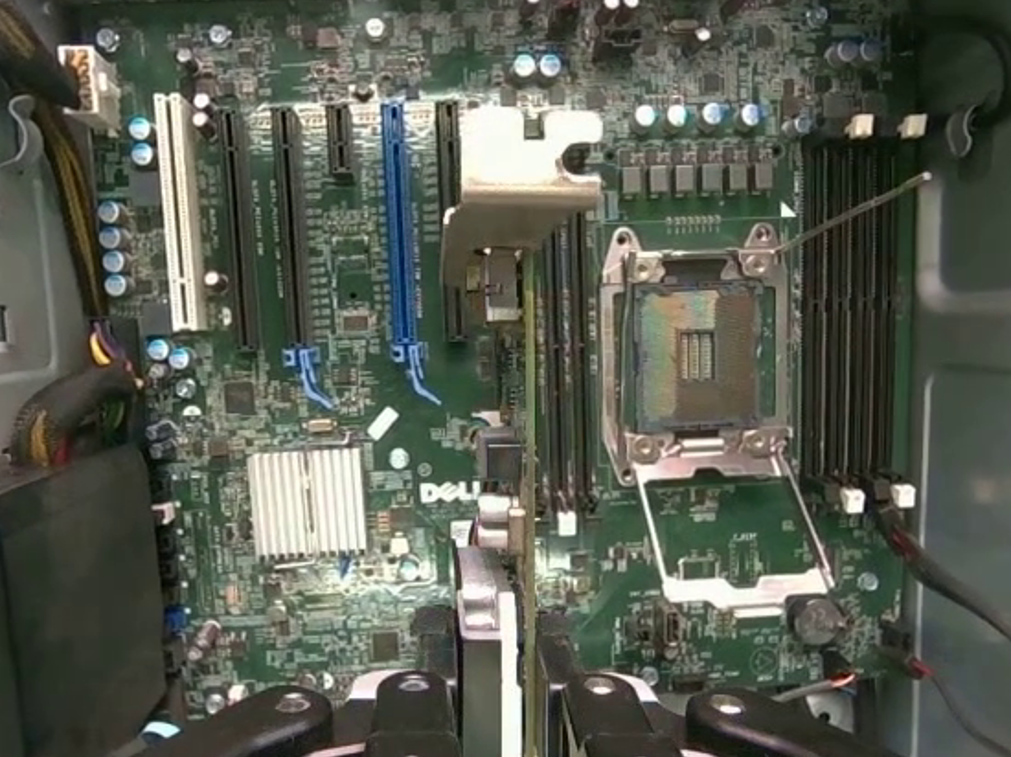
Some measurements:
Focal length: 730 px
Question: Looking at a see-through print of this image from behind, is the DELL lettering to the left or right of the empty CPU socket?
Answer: right

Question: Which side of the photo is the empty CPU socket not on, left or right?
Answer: left

